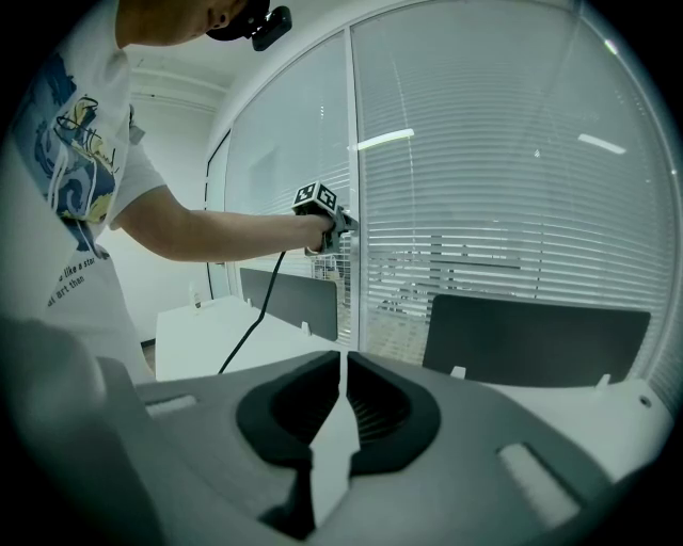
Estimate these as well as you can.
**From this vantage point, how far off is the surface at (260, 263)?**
831 mm from the camera.

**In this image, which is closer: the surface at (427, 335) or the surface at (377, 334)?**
The surface at (427, 335) is closer.

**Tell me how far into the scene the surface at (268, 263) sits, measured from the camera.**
The depth is 789 mm.

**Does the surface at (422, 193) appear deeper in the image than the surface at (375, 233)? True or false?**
false

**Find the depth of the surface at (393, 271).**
Roughly 459 mm from the viewpoint.

